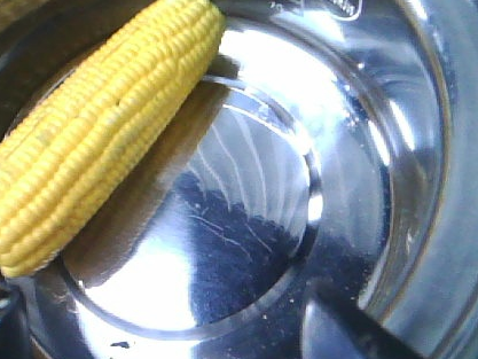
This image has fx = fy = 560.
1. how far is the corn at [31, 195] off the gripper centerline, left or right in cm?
5.2 cm to the left
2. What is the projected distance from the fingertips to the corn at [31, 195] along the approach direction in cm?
Around 11.3 cm
